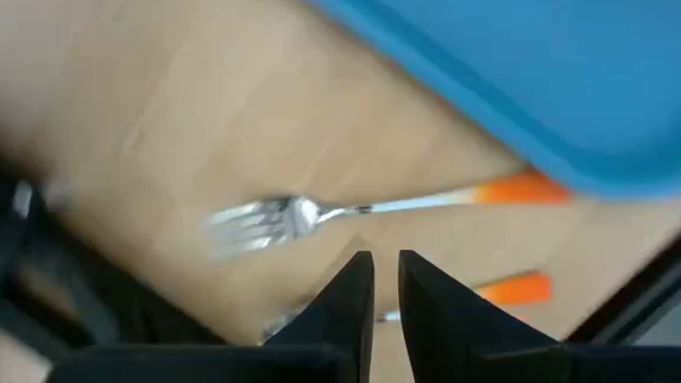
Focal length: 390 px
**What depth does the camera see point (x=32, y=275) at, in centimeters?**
Point (x=32, y=275) has a depth from the camera of 22.4 cm.

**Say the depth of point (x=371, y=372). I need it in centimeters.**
Point (x=371, y=372) is at a depth of 25.1 cm.

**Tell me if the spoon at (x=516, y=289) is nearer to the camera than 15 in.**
Yes

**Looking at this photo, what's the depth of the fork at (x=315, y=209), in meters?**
The fork at (x=315, y=209) has a depth from the camera of 0.230 m.

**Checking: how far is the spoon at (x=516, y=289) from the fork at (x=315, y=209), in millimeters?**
Between the spoon at (x=516, y=289) and the fork at (x=315, y=209), the distance is 133 mm.

